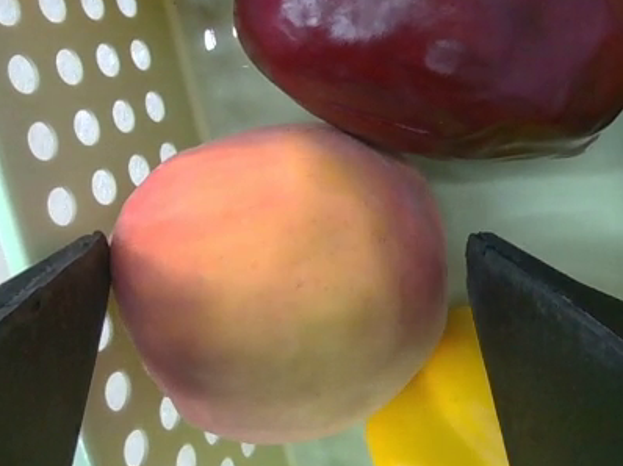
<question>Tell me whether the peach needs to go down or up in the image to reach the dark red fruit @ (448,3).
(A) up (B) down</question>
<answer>A</answer>
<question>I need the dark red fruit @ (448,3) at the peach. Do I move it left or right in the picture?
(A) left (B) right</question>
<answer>A</answer>
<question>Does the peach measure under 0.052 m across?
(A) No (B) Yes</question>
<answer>A</answer>
